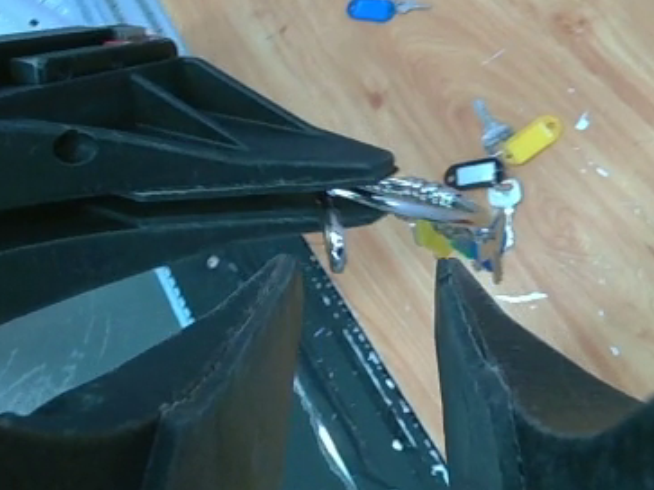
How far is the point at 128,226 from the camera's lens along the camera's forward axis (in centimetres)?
18.2

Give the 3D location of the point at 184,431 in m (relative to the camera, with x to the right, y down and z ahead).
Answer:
(-0.013, 0.017, 0.070)

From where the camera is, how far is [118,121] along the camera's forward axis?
0.660 feet

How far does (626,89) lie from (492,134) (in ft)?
0.341

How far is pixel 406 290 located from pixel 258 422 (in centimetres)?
43.3

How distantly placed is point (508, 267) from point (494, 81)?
0.496 ft

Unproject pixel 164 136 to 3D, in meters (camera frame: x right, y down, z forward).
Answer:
(-0.046, -0.031, 0.202)

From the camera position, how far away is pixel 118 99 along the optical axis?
200 mm

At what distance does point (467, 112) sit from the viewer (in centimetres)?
54.5

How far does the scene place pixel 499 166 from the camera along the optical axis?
1.696ft

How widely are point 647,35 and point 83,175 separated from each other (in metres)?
0.459

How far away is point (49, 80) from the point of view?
0.613 feet

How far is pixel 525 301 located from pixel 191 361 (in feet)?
1.404

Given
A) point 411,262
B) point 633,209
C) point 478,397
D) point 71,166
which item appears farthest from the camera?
point 411,262

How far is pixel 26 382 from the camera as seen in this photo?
68.0 centimetres

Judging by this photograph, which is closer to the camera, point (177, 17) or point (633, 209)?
point (633, 209)

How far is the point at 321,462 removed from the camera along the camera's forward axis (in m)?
0.529

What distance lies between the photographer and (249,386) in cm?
9.7

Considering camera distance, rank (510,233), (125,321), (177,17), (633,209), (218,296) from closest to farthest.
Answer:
(633,209) → (510,233) → (218,296) → (125,321) → (177,17)

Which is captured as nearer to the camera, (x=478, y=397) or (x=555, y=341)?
(x=478, y=397)

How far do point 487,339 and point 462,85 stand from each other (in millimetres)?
486

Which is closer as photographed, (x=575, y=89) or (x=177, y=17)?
(x=575, y=89)

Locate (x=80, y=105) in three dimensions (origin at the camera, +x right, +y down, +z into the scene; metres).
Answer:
(-0.065, -0.037, 0.191)
